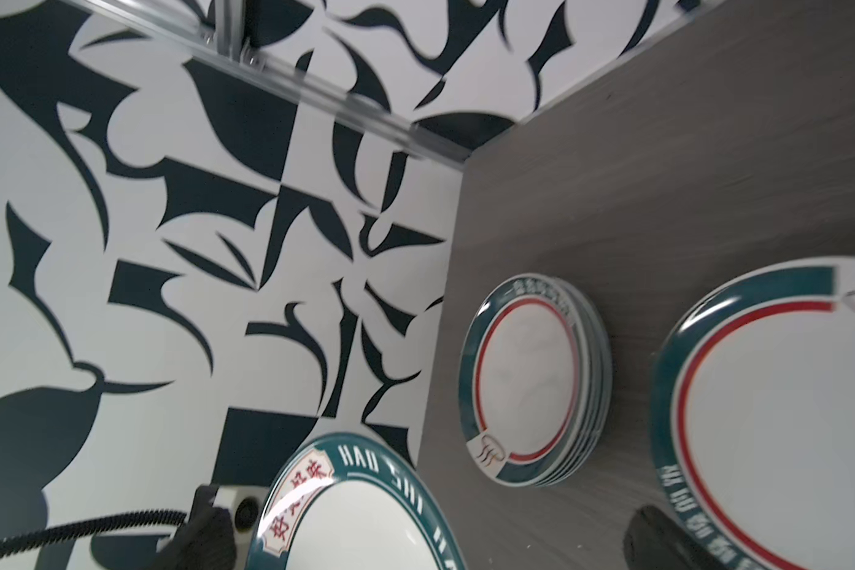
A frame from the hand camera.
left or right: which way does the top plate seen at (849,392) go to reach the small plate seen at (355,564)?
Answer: Left.
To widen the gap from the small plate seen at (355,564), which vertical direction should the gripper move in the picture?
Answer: Up.
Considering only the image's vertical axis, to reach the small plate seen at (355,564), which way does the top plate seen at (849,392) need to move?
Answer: Down.
